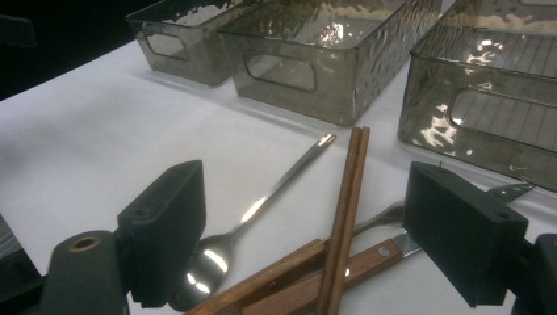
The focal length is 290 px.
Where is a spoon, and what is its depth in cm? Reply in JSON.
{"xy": [212, 257], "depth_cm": 18.9}
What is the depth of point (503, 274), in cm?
6.4
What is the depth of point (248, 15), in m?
0.315
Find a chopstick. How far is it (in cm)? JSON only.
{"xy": [331, 288], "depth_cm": 15.6}
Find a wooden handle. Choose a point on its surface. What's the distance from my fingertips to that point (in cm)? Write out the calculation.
Where the fingertips would meet: at (300, 174), depth ≈ 11.2 cm
Wooden handle: at (302, 261), depth ≈ 16.6 cm
Forward = object depth - fingertip depth = 16.6 - 11.2 = 5.4 cm
Right of the fingertips ≈ 0.6 cm
Down from the fingertips ≈ 5.4 cm
Total distance = √(forward² + right² + down²) = √(5.4² + 0.6² + 5.4²) = 7.7 cm
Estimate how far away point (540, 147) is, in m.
0.173
